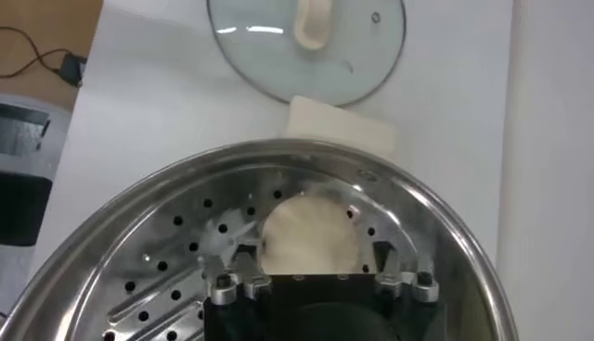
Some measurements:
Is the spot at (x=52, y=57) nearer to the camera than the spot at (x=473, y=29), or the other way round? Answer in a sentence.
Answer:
Looking at the spot at (x=473, y=29) and the spot at (x=52, y=57), the camera sits closer to the spot at (x=473, y=29).
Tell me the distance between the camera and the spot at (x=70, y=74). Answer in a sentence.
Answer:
The range from the camera to the spot at (x=70, y=74) is 1.016 m.
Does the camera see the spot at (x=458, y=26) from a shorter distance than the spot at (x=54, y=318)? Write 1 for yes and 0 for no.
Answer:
0
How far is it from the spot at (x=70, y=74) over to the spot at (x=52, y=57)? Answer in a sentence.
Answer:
The straight-line distance between the spot at (x=70, y=74) and the spot at (x=52, y=57) is 0.076 m.
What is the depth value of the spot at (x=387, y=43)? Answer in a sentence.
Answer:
The distance from the camera to the spot at (x=387, y=43) is 0.444 m.
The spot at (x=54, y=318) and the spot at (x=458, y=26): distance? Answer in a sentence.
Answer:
The distance of the spot at (x=54, y=318) from the spot at (x=458, y=26) is about 0.574 m.
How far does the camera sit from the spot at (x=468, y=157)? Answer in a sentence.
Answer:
Looking through the camera, the spot at (x=468, y=157) is about 0.440 m away.
